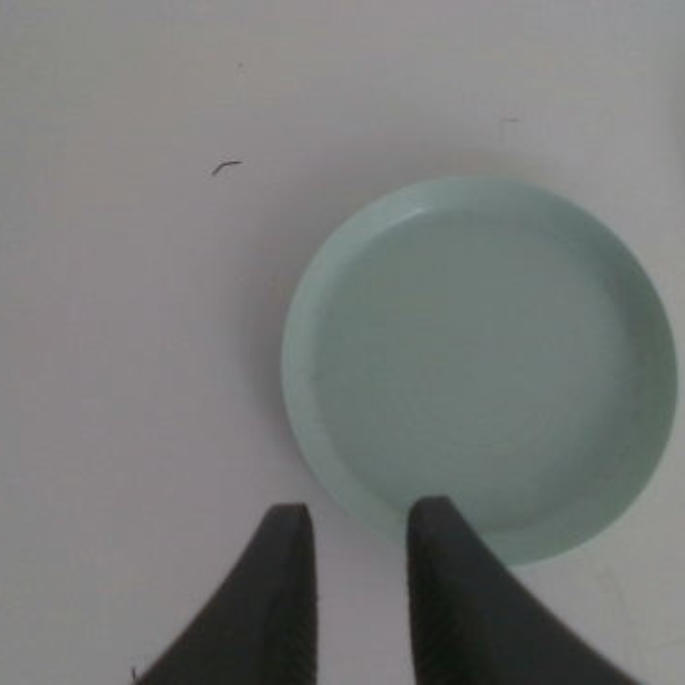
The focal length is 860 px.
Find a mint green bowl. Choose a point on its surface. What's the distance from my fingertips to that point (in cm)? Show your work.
Where the fingertips would meet: at (368, 567), depth ≈ 11.9 cm
Mint green bowl: at (478, 345), depth ≈ 42.4 cm
Ahead = object depth − fingertip depth = 42.4 − 11.9 = 30.5 cm
Right of the fingertips ≈ 6.4 cm
Down from the fingertips ≈ -3.0 cm
Distance = √(ahead² + right² + down²) = √(30.5² + 6.4² + (-3.0)²) = 31.3 cm
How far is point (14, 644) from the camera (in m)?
0.400
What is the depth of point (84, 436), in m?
0.421
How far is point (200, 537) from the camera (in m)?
0.410
